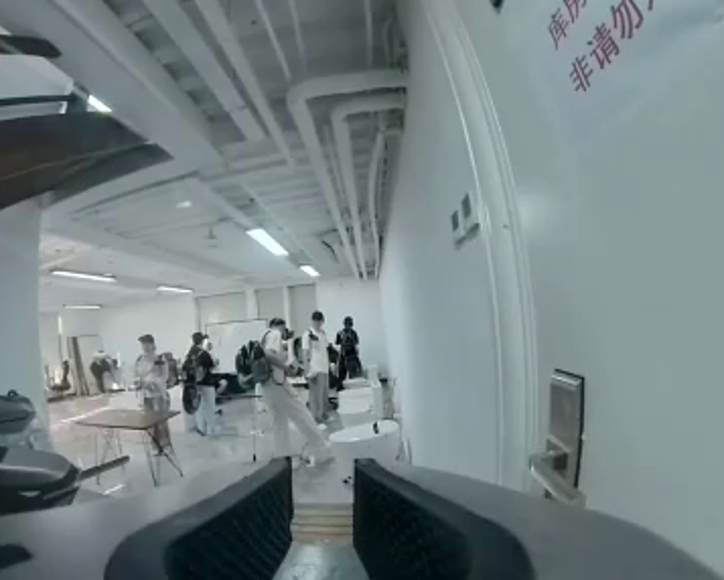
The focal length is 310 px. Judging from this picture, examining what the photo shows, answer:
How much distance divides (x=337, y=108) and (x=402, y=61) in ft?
1.184

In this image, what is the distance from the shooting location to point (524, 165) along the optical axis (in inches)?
18.48

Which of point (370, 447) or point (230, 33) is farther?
point (370, 447)

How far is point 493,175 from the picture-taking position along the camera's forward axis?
561mm

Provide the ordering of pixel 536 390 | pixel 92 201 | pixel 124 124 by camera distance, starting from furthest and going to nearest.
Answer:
pixel 92 201 → pixel 124 124 → pixel 536 390

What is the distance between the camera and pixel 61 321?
10.596 feet

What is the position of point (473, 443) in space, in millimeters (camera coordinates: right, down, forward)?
(330, 433, 810)

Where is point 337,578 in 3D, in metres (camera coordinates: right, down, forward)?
(-0.076, 1.444, 1.167)

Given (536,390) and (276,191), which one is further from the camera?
(276,191)

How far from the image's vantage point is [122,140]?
1.154 metres

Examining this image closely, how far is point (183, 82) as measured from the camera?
1311 mm

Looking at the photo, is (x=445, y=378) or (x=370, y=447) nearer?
(x=445, y=378)

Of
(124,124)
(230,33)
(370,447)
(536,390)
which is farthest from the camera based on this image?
(370,447)

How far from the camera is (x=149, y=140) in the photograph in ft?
4.516

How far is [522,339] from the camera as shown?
52.0cm

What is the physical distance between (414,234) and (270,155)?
1.046m

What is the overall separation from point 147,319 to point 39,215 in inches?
90.87

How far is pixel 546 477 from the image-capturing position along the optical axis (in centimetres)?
34.6

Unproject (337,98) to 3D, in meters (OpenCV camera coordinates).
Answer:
(-0.093, -0.891, 1.306)

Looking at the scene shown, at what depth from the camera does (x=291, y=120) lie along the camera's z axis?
1622 millimetres

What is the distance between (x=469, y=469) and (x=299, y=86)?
1546mm

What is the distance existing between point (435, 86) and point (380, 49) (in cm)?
56.2

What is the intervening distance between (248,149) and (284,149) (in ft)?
0.922
